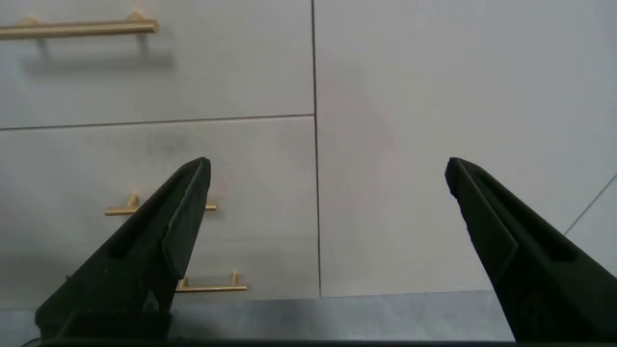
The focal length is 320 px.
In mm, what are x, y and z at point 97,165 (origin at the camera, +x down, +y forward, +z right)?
(-10, 377, -253)

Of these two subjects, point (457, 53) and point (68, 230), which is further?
point (68, 230)

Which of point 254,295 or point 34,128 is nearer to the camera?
point 34,128

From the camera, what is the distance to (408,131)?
35.1cm

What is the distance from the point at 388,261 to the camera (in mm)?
557

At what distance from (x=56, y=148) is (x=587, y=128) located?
0.604 metres

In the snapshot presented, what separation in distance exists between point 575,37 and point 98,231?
2.043ft

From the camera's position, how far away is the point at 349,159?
1.245 feet

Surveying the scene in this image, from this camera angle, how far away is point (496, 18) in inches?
10.26

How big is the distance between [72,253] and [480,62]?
639mm

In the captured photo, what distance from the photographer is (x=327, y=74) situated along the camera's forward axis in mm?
299

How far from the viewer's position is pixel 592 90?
310mm

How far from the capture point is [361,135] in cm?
35.3

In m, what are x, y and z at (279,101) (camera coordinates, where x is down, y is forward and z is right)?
(-0.073, 0.321, -0.028)

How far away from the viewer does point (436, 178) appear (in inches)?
16.05

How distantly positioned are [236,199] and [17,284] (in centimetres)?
53.5

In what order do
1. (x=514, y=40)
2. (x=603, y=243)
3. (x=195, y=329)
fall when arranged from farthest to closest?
1. (x=195, y=329)
2. (x=603, y=243)
3. (x=514, y=40)

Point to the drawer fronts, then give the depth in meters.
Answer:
[154,78], 0.299 meters
